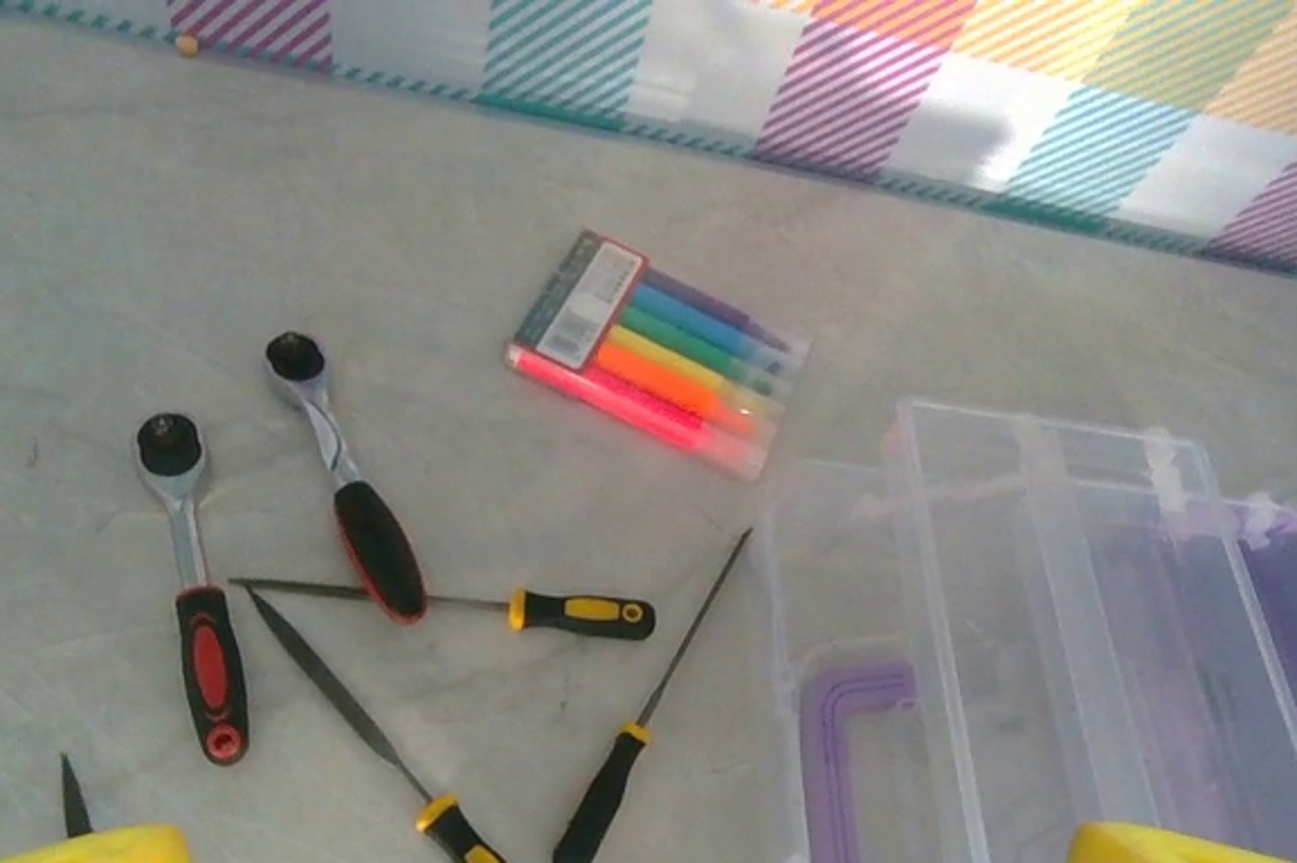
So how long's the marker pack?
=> Around 13.5 centimeters
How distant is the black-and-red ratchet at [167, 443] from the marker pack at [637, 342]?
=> Around 21.6 centimeters
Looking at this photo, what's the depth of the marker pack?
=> Around 43.5 centimeters
